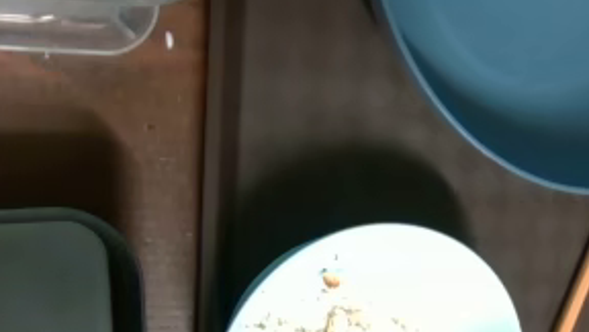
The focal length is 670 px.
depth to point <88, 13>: 9.4 in
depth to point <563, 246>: 11.9 in
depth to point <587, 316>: 12.1 in
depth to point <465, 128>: 9.3 in
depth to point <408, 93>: 10.8 in
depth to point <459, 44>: 11.0 in
